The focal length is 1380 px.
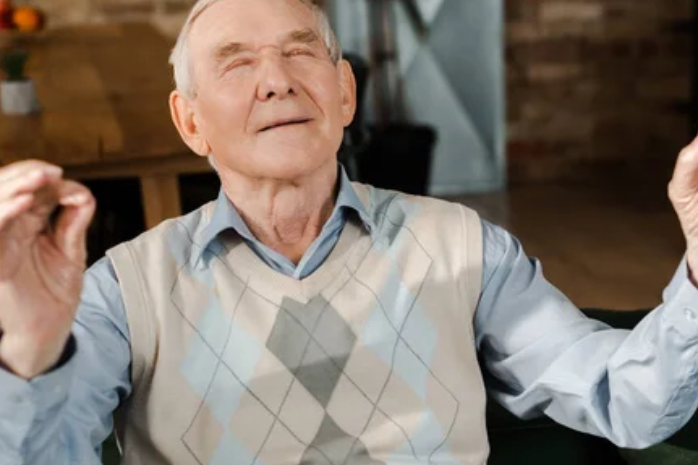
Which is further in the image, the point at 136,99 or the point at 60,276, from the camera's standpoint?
the point at 136,99

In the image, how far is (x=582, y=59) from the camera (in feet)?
21.0

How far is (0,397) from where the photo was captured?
1324 millimetres

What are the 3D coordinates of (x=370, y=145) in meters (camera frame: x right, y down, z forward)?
(0.08, -0.35, 5.51)

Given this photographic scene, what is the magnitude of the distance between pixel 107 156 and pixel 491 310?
4.87ft

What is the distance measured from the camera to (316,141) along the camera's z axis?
1630 millimetres

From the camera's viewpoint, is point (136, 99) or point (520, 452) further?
point (136, 99)

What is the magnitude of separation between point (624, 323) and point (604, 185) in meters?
4.32

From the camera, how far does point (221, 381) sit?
1.58 meters

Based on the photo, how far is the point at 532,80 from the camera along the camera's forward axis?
6.41 metres

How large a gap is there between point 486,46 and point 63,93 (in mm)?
2743

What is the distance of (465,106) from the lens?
6.16m

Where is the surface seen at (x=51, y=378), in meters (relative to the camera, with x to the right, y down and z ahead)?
(-0.29, 0.14, 1.34)

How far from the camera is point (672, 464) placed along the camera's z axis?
73.0 inches

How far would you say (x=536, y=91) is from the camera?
21.1 feet

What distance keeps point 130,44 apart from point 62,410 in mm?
3573

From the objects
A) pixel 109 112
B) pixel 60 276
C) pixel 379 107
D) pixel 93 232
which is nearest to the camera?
pixel 60 276

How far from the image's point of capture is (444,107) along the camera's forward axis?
616cm

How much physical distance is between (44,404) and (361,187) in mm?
555

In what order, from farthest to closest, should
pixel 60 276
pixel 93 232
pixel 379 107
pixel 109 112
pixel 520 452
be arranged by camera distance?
pixel 379 107, pixel 93 232, pixel 109 112, pixel 520 452, pixel 60 276

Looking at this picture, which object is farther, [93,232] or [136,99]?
[93,232]

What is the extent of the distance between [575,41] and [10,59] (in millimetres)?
3522

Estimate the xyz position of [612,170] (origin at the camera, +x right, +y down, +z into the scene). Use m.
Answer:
(1.25, -0.29, 6.51)
